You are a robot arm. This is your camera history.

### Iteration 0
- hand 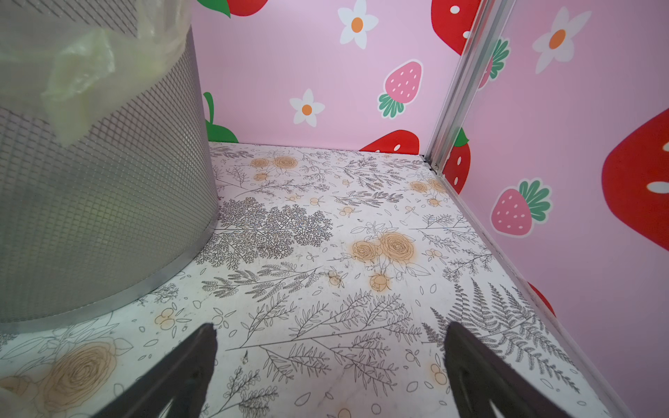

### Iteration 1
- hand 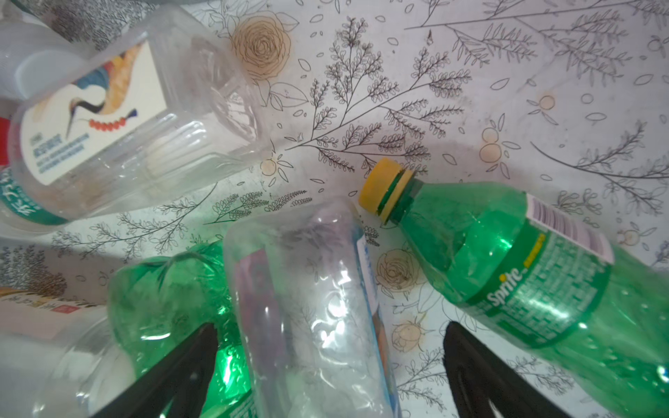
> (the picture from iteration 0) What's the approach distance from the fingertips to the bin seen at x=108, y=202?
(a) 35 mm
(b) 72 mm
(b)

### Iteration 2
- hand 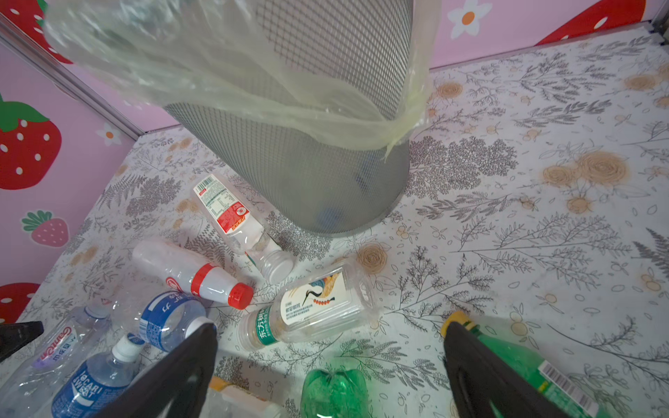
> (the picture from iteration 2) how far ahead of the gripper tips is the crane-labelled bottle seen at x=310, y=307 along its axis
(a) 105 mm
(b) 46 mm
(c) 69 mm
(a)
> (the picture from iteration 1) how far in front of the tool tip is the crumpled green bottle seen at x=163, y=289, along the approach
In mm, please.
17 mm.
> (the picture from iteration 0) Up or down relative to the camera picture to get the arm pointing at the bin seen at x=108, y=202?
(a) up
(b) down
(a)
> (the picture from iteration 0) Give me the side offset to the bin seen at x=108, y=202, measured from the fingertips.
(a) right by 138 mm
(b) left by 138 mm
(b)
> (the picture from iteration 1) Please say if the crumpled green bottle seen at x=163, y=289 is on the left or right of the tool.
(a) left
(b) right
(a)
